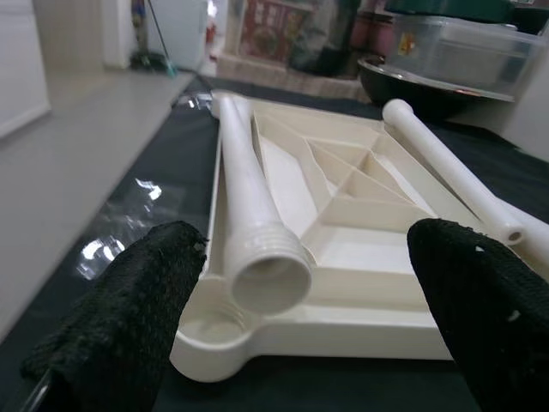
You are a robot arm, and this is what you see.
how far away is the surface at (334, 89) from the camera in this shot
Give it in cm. Somewhere near 126.7 centimeters.
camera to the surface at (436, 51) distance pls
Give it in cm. It's roughly 87.0 centimeters from the lens.
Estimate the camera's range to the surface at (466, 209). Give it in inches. Estimated at 16.4 inches.
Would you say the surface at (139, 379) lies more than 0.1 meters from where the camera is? No.
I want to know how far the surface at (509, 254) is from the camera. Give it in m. The surface at (509, 254) sits about 0.074 meters away.
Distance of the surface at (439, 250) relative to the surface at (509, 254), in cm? It comes to 1.6 centimeters.
